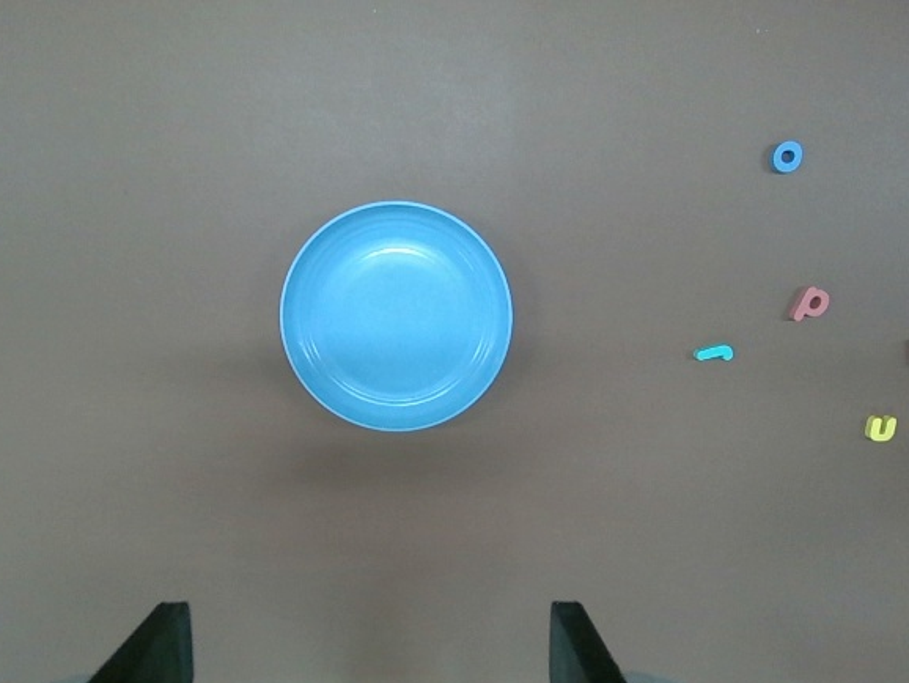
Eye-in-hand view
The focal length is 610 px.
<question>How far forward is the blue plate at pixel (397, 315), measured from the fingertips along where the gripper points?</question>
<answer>The fingertips would come level with the blue plate at pixel (397, 315) after a forward move of 383 millimeters.</answer>
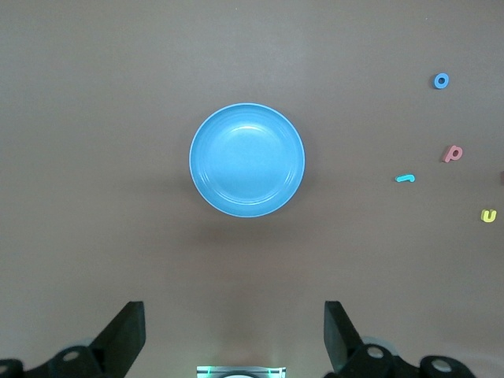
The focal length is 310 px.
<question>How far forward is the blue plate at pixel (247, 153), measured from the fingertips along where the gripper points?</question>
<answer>The fingertips would come level with the blue plate at pixel (247, 153) after a forward move of 385 millimeters.</answer>
